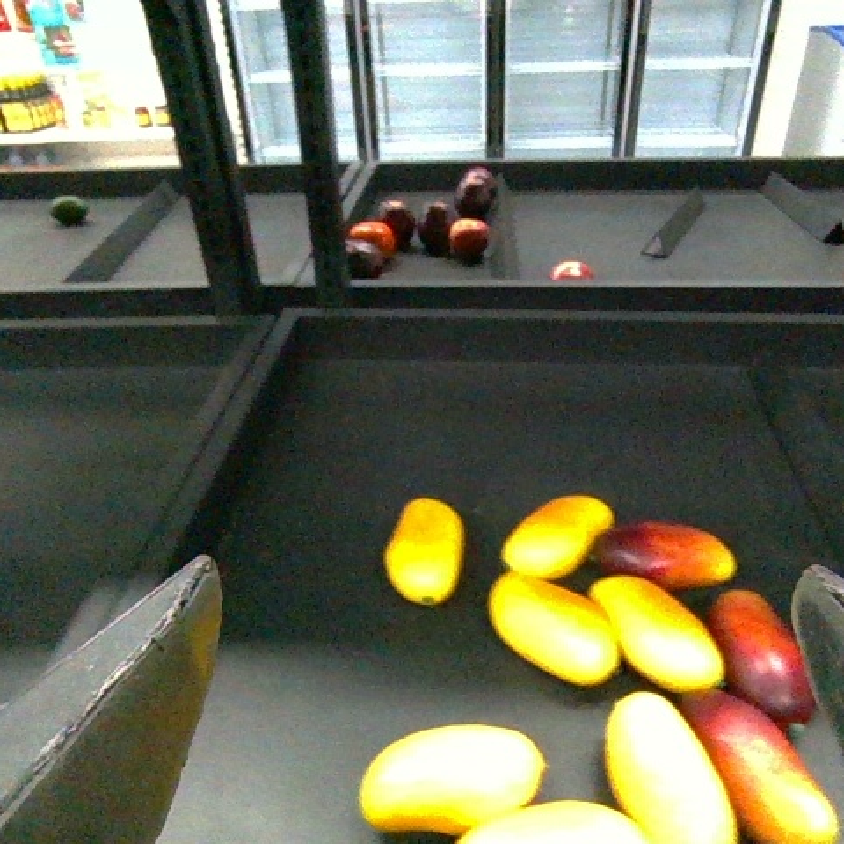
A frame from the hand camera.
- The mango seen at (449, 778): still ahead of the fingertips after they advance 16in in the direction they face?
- No.
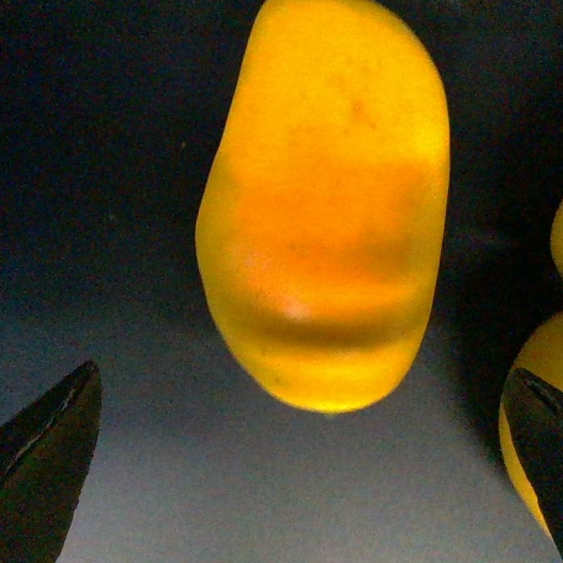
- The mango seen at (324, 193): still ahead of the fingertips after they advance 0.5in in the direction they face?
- Yes.
